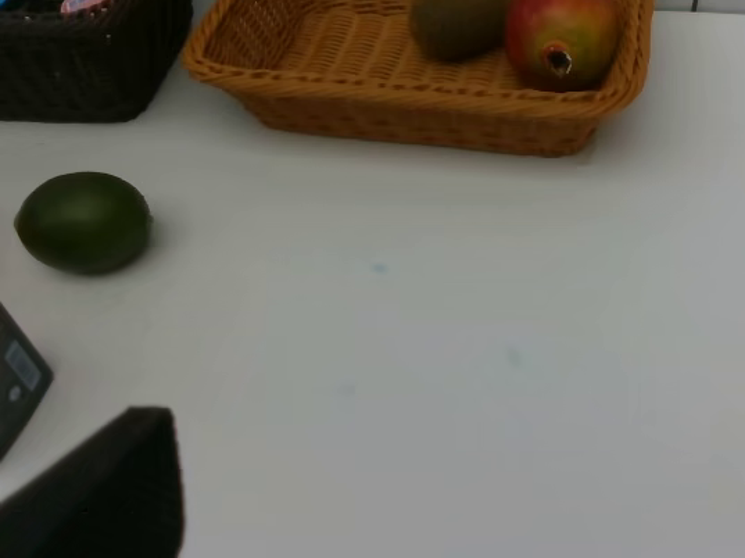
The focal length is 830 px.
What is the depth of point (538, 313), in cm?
46.9
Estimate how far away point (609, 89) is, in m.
0.501
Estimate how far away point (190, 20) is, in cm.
67.9
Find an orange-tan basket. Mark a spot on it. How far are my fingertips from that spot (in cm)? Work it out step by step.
Where the fingertips would meet: at (473, 444), depth ≈ 12.0 cm
Orange-tan basket: at (415, 121), depth ≈ 54.6 cm
Forward = object depth - fingertip depth = 54.6 - 12.0 = 42.6 cm
Right of the fingertips ≈ -2.1 cm
Down from the fingertips ≈ -10.2 cm
Straight-line distance = sqrt(forward^2 + right^2 + down^2) = sqrt(42.6^2 + (-2.1)^2 + (-10.2)^2) = 43.9 cm
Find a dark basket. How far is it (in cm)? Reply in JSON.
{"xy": [83, 43], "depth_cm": 54.4}
